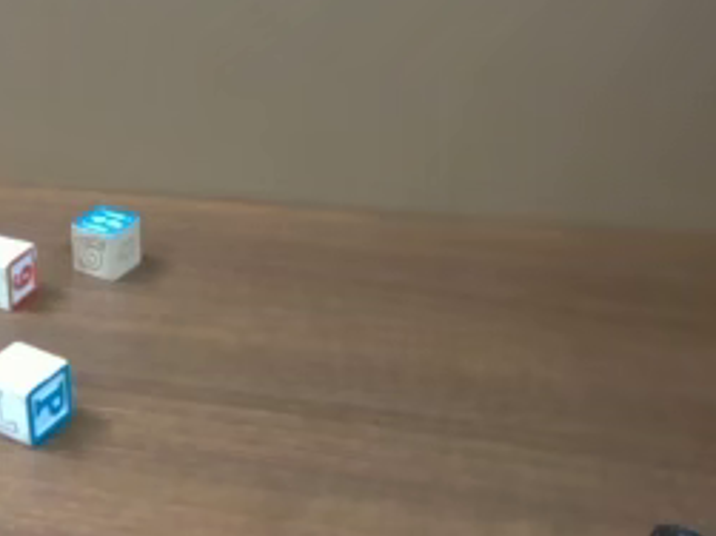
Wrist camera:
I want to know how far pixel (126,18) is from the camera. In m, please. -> 0.583 m.
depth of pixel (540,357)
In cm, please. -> 49.5 cm.
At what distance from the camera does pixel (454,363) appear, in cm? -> 48.1 cm.
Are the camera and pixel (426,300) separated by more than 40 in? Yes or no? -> No.
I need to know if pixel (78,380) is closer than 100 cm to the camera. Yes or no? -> Yes.
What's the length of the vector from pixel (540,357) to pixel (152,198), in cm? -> 28.6 cm.
